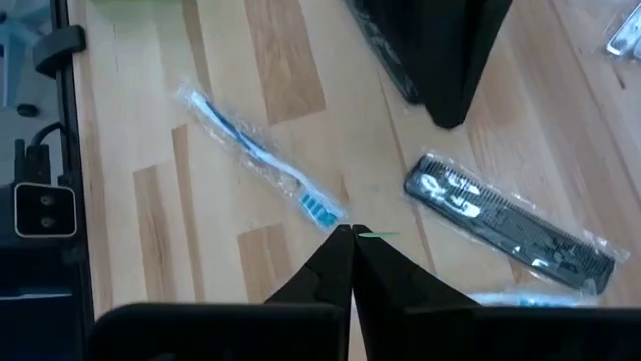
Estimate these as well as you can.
Right or left: which way would the black comb at (539,245) need to move to be horizontally centred in the frame? -> Left.
If the black comb at (539,245) stays put, which way does the toothbrush at (322,210) go to reach it, right or left? -> Right.
Does the black comb at (539,245) come in wider than 0.01 metres? True or false? -> True.
